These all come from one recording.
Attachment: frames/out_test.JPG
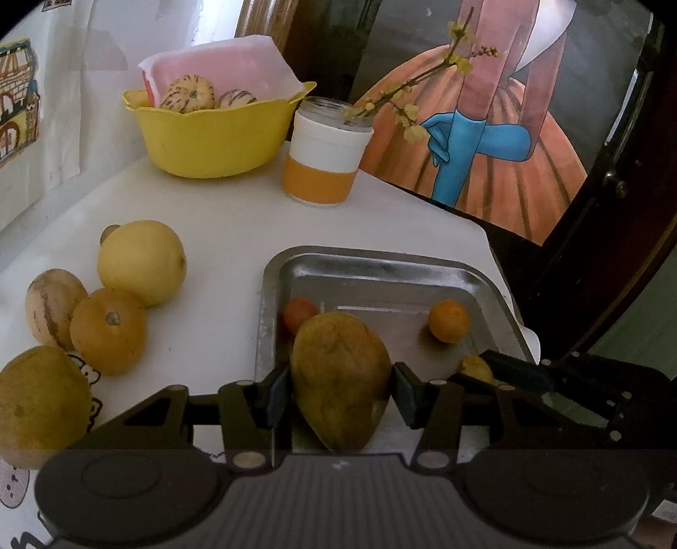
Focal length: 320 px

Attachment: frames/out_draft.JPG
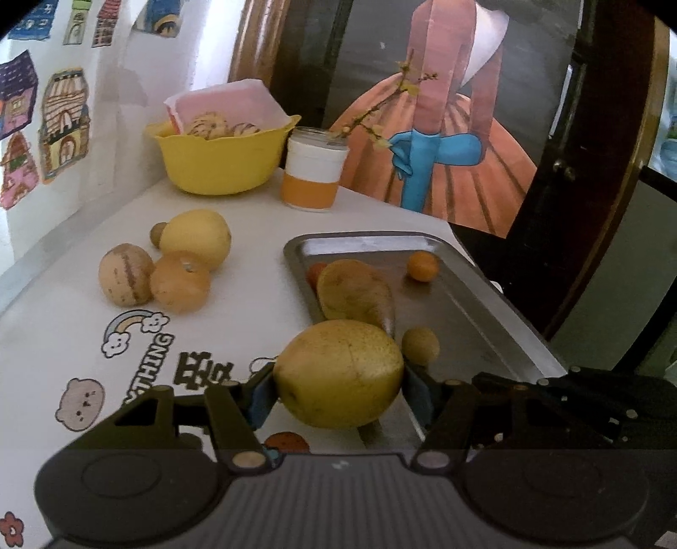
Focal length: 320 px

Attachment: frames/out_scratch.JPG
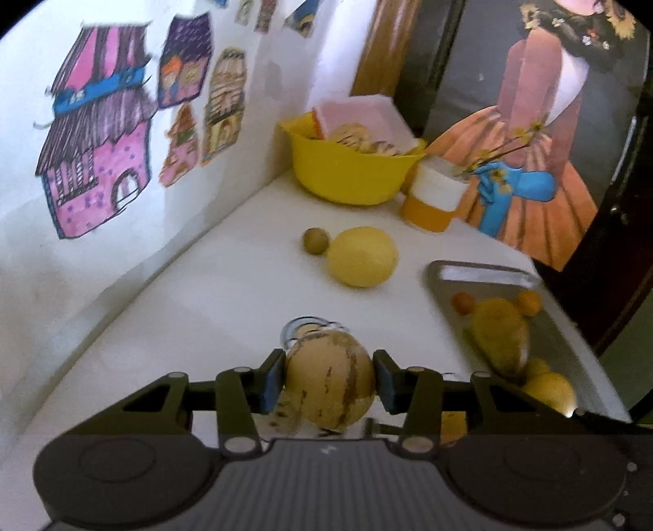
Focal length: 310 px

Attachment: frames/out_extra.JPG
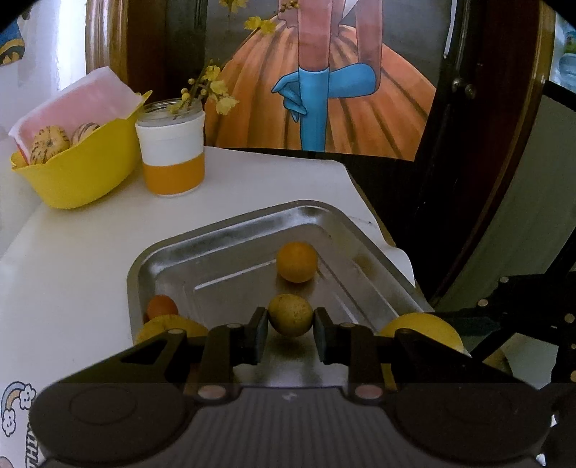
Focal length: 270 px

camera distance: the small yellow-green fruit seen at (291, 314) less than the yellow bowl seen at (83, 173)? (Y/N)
Y

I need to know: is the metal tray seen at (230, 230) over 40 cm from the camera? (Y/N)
N

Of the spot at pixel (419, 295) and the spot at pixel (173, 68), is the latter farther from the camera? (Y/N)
Y

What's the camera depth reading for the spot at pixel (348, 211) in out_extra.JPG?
about 30.8 cm

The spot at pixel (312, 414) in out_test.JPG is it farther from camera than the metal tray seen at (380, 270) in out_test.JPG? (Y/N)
N

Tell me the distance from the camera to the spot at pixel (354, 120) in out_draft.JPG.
about 33.9 cm

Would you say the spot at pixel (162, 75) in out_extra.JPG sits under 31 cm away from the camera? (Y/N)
N

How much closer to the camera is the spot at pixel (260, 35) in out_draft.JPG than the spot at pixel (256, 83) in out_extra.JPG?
15.1 cm

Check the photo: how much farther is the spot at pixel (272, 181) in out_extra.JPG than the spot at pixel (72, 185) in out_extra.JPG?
about 12.1 cm

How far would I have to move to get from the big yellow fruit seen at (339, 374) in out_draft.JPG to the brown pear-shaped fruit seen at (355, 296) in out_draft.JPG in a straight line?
about 10.0 cm

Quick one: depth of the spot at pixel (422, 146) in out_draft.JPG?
about 68.9 cm

